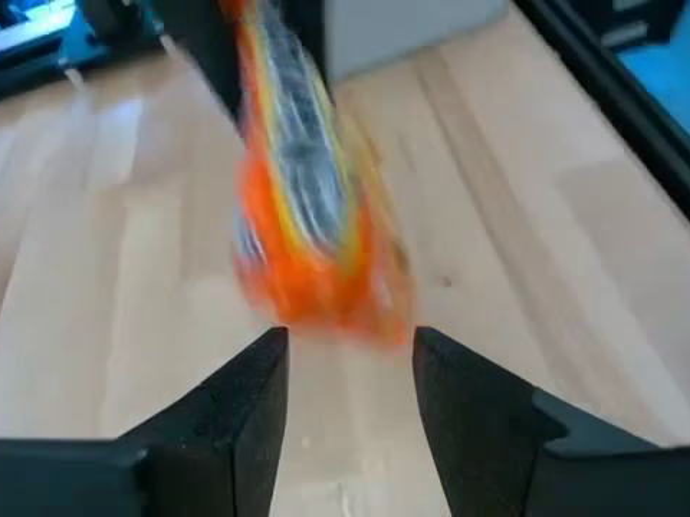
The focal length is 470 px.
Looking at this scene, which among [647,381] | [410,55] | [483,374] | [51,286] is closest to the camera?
[483,374]

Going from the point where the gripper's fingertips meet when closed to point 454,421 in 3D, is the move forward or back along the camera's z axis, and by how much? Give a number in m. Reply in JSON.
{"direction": "back", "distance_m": 0.027}

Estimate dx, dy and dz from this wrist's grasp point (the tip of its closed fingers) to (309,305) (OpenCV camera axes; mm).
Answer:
(-11, -7, 18)

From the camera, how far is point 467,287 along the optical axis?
0.254 metres

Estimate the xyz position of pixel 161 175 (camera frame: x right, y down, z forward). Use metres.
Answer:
(-0.144, -0.065, 0.353)

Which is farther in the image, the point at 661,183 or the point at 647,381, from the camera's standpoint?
the point at 661,183

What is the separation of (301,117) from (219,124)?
0.866ft

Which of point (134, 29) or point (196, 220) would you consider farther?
point (134, 29)

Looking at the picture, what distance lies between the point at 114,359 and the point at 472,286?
0.701 feet

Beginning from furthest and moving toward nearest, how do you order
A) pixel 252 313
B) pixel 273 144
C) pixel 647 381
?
pixel 252 313 > pixel 647 381 > pixel 273 144

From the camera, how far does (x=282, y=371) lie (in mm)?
88

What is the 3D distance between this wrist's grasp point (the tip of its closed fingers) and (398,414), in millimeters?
130

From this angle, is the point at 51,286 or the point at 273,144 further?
the point at 51,286

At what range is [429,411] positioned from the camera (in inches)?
3.75

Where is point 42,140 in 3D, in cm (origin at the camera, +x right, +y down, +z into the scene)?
(-28.7, -11.3, 41.7)

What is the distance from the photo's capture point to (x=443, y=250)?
0.882 feet

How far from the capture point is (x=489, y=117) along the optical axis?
31.9 centimetres

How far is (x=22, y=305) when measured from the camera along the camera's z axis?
1.013 feet

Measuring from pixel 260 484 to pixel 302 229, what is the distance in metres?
0.069

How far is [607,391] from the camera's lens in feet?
0.711

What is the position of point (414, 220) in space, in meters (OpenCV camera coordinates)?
(0.041, -0.023, 0.284)

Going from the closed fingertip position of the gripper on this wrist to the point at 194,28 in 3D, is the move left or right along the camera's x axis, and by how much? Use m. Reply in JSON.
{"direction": "left", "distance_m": 0.047}

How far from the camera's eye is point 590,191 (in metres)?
0.273

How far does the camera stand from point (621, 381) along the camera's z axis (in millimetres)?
218

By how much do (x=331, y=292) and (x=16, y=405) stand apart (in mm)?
255

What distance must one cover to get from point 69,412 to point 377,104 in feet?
0.951

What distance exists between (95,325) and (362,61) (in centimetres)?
27.6
